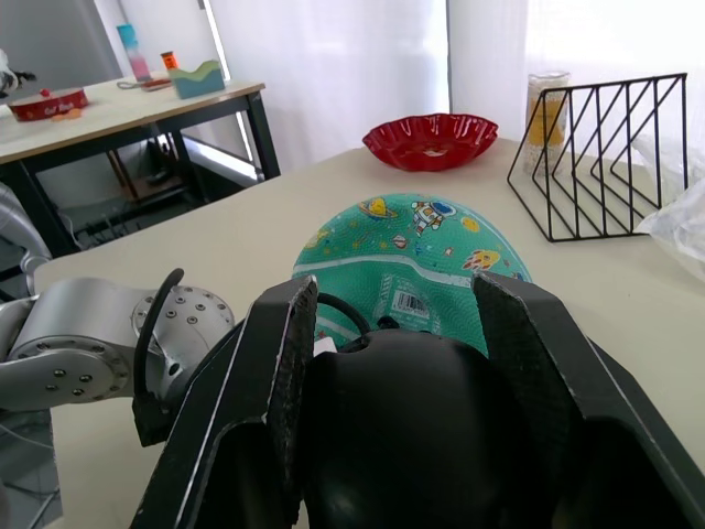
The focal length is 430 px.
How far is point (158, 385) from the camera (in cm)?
23.6
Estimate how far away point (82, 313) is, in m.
0.234
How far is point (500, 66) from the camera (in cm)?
87.3
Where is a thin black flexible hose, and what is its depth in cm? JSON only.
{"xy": [172, 280], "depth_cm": 25.8}
